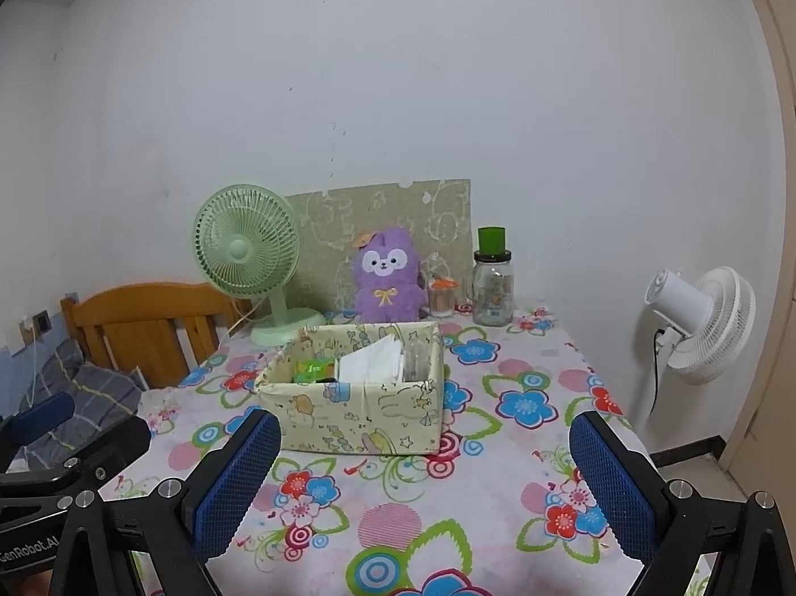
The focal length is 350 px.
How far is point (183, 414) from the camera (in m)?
0.44
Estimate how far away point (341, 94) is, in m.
0.64
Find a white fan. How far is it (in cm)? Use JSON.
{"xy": [709, 317], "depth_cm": 57.8}
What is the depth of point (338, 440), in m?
0.35
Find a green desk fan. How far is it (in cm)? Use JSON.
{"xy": [245, 228], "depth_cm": 53.7}
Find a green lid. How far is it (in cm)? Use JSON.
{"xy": [491, 238], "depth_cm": 62.3}
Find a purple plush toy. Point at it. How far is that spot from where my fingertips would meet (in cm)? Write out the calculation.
Where the fingertips would meet: pixel (427, 409), depth ≈ 12.9 cm
Purple plush toy: pixel (387, 264), depth ≈ 68.8 cm
Forward = object depth − fingertip depth = 68.8 − 12.9 = 55.9 cm
Right of the fingertips ≈ -7.4 cm
Down from the fingertips ≈ -13.4 cm
Straight-line distance = √(forward² + right² + down²) = √(55.9² + (-7.4)² + (-13.4)²) = 58.0 cm
